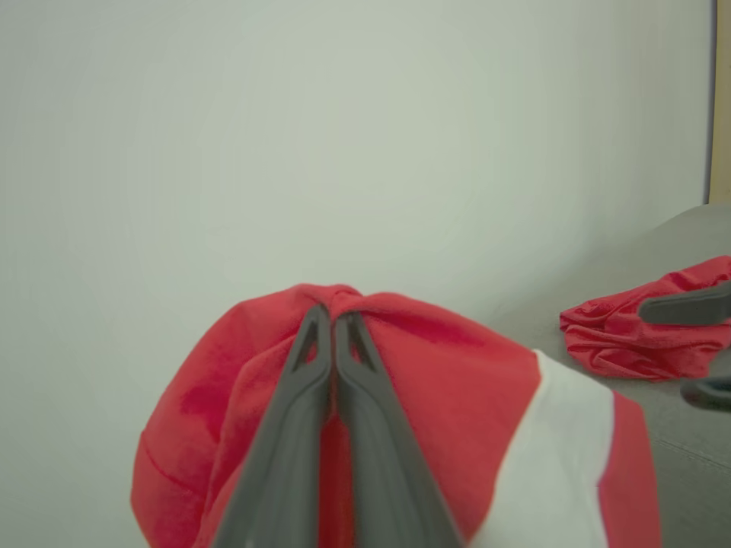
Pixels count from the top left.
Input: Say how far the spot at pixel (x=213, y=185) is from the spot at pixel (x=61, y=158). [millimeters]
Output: around 224mm
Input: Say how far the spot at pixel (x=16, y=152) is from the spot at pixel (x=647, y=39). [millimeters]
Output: around 1767mm
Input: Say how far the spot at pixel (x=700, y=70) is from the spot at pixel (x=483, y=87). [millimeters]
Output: around 1282mm
